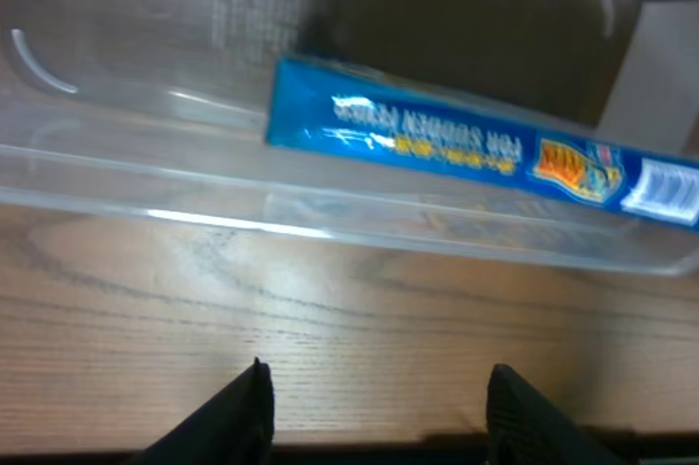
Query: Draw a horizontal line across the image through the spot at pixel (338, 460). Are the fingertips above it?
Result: Yes.
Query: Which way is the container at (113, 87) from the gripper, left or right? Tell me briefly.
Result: Left, as far as I can tell.
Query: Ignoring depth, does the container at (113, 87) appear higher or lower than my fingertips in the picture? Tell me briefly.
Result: The container at (113, 87) is higher in the picture.
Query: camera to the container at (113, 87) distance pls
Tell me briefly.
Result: Looks like 0.205 m.
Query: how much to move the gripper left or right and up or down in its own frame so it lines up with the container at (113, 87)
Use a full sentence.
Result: It's 0.128 m to the left and 0.052 m up in the gripper's frame.
